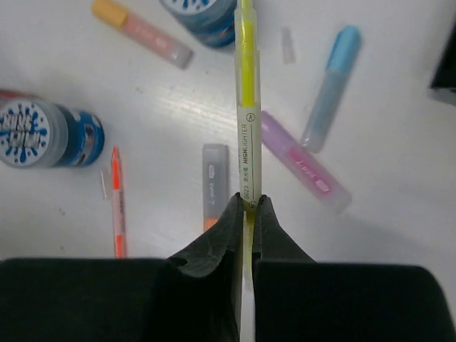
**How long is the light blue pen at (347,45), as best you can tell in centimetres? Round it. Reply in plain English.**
I'd guess 12 cm.

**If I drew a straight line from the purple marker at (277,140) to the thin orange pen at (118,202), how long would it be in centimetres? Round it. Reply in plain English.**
Roughly 18 cm in a straight line.

